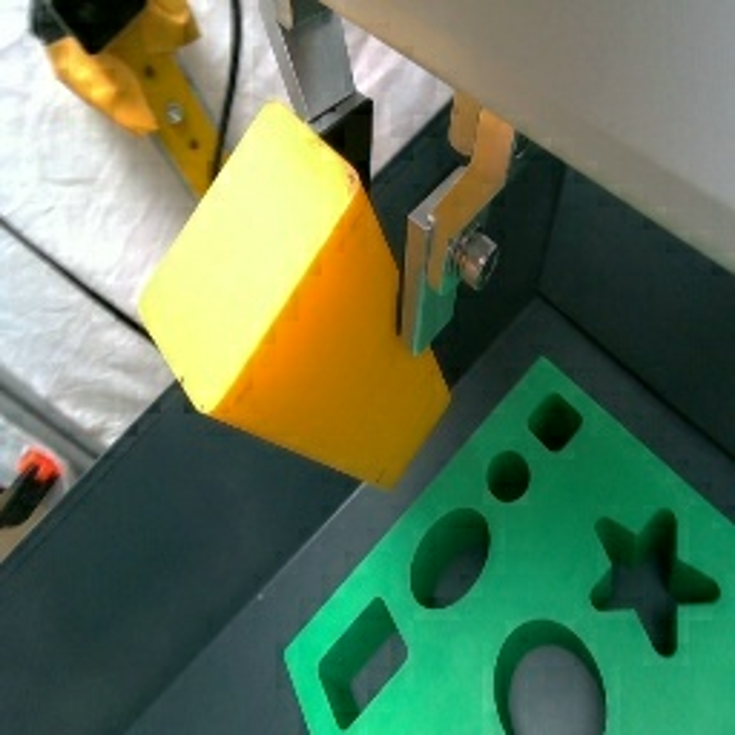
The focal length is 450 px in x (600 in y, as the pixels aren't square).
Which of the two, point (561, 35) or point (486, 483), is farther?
point (486, 483)

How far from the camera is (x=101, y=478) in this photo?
0.305 metres

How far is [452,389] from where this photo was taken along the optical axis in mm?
382

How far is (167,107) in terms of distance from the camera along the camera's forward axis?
27.3cm

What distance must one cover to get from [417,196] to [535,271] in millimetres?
125

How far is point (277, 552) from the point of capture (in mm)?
372

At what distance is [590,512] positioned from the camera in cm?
25.2

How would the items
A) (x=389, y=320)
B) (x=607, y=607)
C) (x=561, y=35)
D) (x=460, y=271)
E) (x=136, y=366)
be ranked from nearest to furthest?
(x=561, y=35), (x=460, y=271), (x=389, y=320), (x=607, y=607), (x=136, y=366)

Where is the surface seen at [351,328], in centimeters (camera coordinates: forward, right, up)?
(13.6, -0.2, 0.9)

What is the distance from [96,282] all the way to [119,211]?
4.5 centimetres

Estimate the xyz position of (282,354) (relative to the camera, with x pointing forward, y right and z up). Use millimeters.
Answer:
(119, -20, 3)

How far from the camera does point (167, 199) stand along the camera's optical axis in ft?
1.160

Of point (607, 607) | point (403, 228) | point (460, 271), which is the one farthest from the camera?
point (403, 228)

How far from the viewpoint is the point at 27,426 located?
12.48 inches

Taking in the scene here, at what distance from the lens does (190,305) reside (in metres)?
0.118

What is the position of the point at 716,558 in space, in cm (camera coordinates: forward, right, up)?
(21.9, 17.6, -7.1)

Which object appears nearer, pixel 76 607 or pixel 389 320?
pixel 389 320

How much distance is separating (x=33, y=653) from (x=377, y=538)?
25.9 cm

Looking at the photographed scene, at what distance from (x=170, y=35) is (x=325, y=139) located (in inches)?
7.24

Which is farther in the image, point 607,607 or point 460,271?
point 607,607

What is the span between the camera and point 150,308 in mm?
120

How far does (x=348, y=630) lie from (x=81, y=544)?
0.194 metres

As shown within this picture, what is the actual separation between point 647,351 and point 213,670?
37.7 cm
